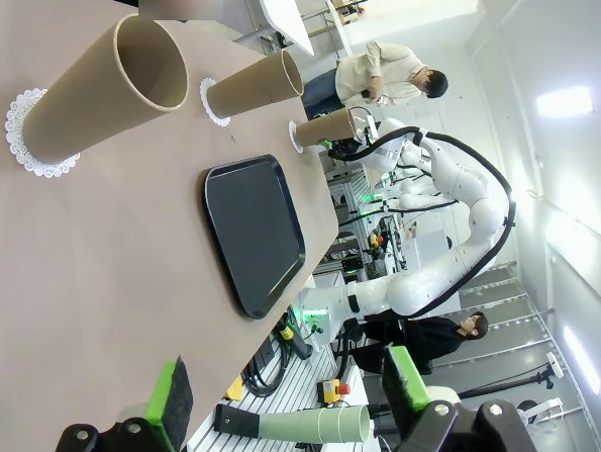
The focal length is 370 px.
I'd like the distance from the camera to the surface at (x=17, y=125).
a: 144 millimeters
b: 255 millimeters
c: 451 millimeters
b

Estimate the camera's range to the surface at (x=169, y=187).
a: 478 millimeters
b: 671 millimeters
a

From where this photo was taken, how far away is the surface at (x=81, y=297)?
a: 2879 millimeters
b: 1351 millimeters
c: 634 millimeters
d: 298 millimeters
d

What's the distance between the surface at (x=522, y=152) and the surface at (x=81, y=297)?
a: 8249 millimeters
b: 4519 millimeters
b

